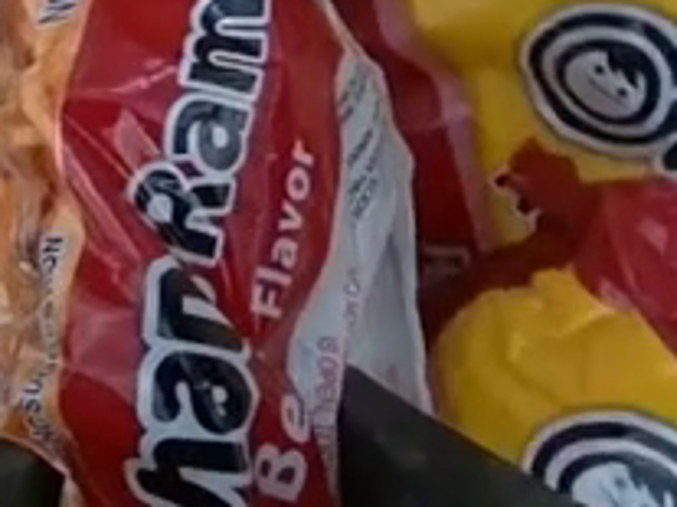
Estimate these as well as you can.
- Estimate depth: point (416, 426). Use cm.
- 9.0 cm
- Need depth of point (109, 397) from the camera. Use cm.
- 8.0 cm
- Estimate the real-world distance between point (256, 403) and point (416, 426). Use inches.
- 0.5 in
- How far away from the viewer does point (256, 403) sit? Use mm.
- 84 mm
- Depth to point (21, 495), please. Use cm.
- 7.2 cm
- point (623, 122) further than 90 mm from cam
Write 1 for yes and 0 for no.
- 1
